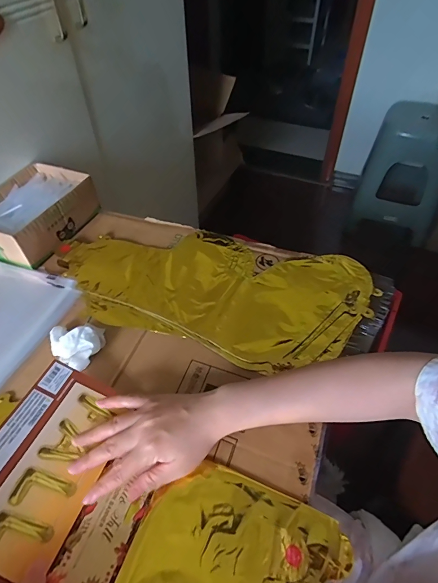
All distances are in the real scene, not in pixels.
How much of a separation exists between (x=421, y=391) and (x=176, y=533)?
0.865ft

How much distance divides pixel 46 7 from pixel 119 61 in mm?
664

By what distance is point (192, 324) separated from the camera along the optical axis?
0.49m

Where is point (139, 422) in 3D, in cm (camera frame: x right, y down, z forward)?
(-7.9, 12.9, 35.9)

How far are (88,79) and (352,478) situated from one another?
1.24 meters

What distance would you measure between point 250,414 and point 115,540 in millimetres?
168

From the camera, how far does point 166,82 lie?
1.21 metres

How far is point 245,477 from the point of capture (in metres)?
0.37

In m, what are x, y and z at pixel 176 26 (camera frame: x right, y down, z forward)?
(-0.124, -0.782, 1.071)

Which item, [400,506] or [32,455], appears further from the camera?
[400,506]

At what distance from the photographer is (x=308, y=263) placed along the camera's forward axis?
0.58 metres

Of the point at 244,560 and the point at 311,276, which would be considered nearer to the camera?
the point at 244,560

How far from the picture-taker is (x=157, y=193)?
1.49 metres

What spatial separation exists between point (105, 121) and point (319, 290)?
1.15 m

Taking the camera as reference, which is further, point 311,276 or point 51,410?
point 311,276

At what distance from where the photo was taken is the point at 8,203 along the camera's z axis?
600 mm

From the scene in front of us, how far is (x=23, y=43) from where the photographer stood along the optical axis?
0.61m

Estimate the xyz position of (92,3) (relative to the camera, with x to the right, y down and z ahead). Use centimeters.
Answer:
(-38.4, -87.5, 109.9)

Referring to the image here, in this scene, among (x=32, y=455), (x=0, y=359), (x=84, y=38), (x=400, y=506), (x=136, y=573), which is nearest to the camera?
(x=136, y=573)

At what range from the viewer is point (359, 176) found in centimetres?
234.6

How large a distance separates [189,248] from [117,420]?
0.31m

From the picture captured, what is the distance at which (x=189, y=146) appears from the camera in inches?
51.85

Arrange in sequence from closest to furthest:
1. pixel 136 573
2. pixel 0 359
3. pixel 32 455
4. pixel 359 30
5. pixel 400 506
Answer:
pixel 136 573 < pixel 32 455 < pixel 0 359 < pixel 400 506 < pixel 359 30
